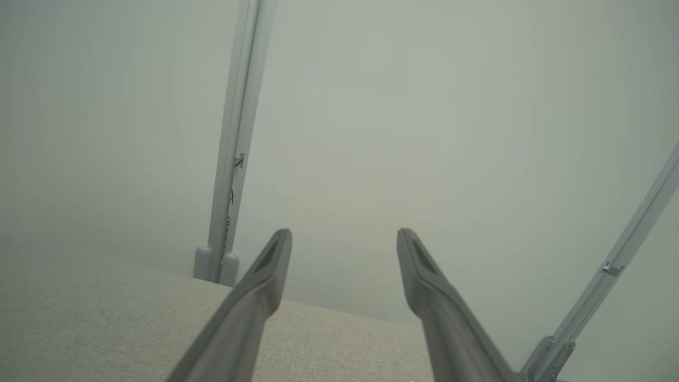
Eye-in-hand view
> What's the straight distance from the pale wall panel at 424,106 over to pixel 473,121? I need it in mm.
About 114 mm, straight-line.
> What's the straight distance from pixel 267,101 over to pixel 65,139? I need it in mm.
About 480 mm, straight-line.
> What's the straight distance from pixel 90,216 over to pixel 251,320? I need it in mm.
About 824 mm, straight-line.
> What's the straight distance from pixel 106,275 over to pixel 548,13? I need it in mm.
About 884 mm, straight-line.
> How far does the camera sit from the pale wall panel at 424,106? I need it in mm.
Somewhere near 555 mm.
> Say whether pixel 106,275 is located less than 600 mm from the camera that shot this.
yes
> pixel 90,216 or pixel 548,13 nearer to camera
Going with pixel 548,13.
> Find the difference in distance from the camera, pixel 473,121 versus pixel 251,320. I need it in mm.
493 mm farther.
